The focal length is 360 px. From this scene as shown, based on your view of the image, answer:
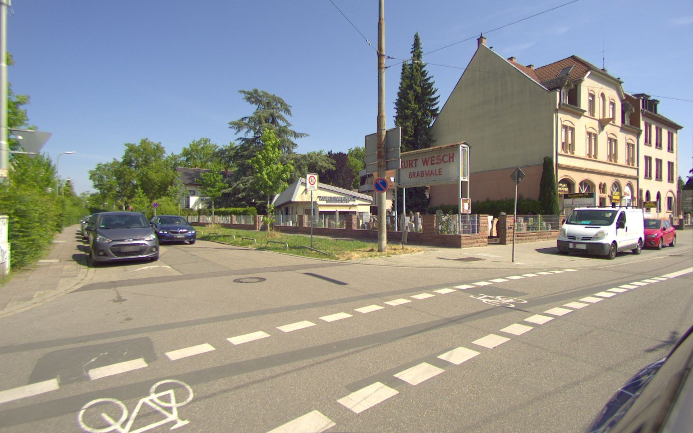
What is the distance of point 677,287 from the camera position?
24.9ft

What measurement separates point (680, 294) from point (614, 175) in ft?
101

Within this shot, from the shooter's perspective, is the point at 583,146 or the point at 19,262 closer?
the point at 19,262

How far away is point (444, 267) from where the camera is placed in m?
9.99

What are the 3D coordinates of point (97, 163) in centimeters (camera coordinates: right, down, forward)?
(-5213, -996, 7645)

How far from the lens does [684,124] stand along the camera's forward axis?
41.2 m

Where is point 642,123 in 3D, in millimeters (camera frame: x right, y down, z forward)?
(28925, -8226, 34454)

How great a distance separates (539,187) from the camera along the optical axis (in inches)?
1013

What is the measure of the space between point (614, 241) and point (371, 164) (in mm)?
48878

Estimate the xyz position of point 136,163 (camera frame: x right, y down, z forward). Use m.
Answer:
(-45.55, -10.37, 79.70)

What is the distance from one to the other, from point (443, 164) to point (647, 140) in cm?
3258

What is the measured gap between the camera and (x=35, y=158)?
193 feet

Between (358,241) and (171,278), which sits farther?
(358,241)

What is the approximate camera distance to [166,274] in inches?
341

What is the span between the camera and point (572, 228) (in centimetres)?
1435

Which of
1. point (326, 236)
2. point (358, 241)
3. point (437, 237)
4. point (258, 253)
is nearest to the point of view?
point (258, 253)

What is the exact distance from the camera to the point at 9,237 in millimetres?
10336

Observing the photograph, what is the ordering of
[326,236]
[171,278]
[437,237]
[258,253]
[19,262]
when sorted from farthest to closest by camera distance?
[326,236]
[437,237]
[258,253]
[19,262]
[171,278]

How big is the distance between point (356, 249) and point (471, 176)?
21.7 metres

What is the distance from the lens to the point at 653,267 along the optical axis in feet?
35.9

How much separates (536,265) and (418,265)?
3652mm

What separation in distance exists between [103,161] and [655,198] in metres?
93.2

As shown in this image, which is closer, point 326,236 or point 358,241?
point 358,241
